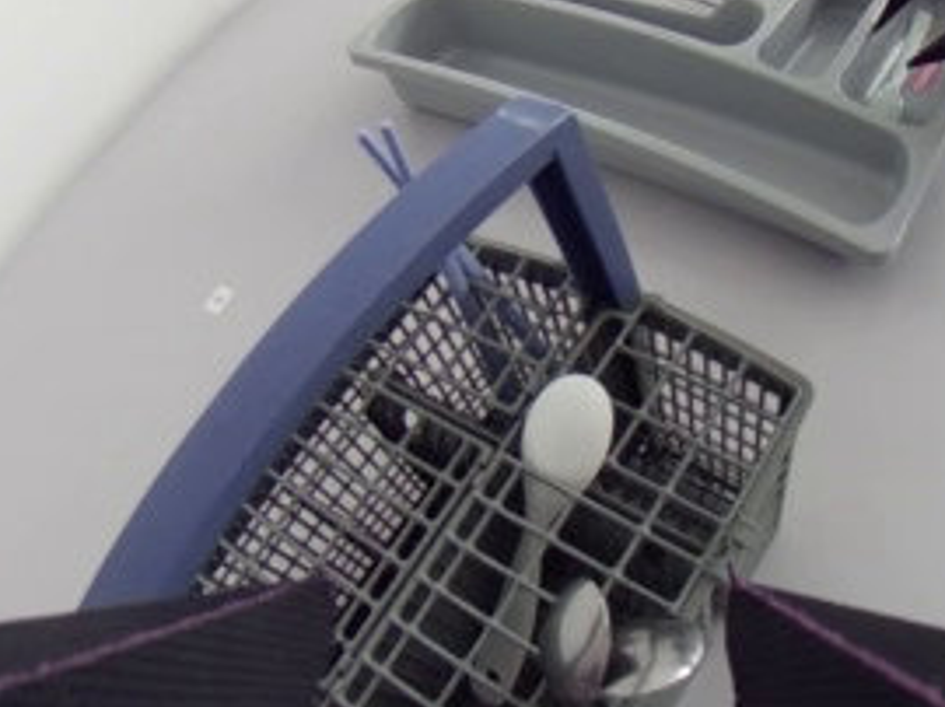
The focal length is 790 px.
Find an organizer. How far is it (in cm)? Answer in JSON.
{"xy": [663, 1], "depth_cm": 48.6}
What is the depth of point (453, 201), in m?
0.16
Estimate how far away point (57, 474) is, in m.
0.42
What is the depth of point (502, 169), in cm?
16.6
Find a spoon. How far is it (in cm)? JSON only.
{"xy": [572, 414], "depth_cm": 22.9}
